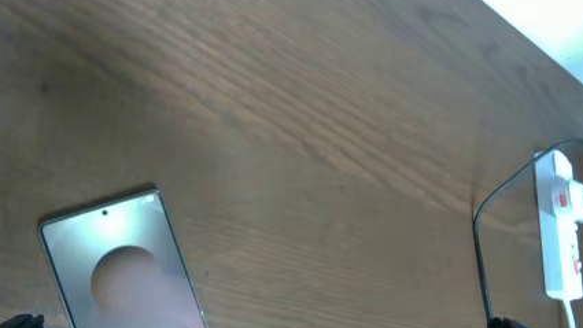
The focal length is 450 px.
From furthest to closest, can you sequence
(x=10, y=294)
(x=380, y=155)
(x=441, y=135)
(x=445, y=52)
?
1. (x=445, y=52)
2. (x=441, y=135)
3. (x=380, y=155)
4. (x=10, y=294)

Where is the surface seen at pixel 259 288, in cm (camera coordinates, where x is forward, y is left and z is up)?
(33.6, 2.4, -9.5)

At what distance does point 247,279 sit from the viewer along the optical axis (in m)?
0.33

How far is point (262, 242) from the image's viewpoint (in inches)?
13.69

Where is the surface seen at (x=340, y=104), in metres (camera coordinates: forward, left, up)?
(0.439, -0.047, 0.057)

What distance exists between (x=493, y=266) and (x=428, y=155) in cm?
15.8

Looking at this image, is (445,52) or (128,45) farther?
(445,52)

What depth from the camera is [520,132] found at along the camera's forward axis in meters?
0.65

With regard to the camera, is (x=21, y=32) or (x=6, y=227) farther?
(x=21, y=32)

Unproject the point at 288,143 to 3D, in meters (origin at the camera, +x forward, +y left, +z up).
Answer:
(0.388, 0.003, 0.017)

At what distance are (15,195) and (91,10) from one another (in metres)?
0.14

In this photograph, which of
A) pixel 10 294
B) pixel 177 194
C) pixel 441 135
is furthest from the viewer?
pixel 441 135

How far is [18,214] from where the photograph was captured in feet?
0.83

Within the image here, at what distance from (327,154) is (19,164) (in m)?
0.25

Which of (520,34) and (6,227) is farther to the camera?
(520,34)

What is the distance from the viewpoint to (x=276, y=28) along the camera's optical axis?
413mm

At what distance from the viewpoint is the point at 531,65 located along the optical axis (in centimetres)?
73.0

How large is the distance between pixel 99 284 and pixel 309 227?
17.6 cm

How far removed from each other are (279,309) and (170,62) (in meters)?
0.21

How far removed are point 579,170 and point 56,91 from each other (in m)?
0.78

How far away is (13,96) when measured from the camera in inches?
10.52

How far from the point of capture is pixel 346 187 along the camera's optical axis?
41.6 centimetres

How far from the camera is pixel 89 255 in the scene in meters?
0.26
